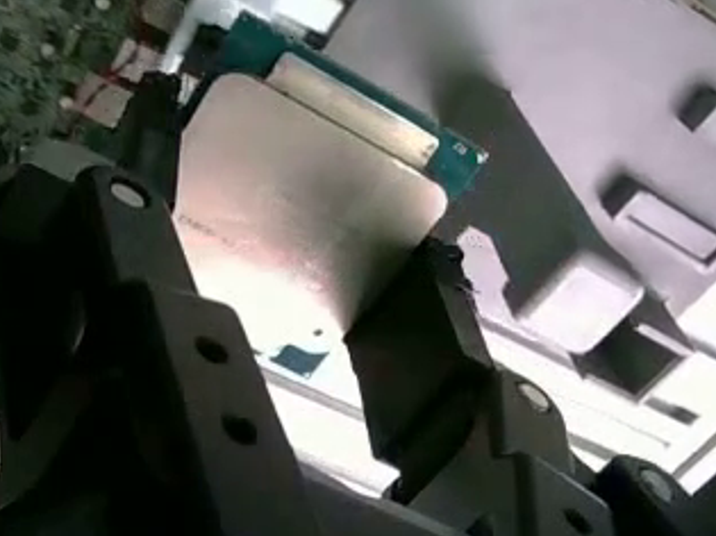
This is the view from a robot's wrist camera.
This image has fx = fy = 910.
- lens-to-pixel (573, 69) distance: 382 mm.
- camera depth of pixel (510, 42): 372 mm.
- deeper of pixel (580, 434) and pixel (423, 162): Pixel (580, 434).
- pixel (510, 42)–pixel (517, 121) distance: 41 mm.
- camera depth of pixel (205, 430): 74 mm.
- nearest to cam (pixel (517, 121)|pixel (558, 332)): Pixel (558, 332).
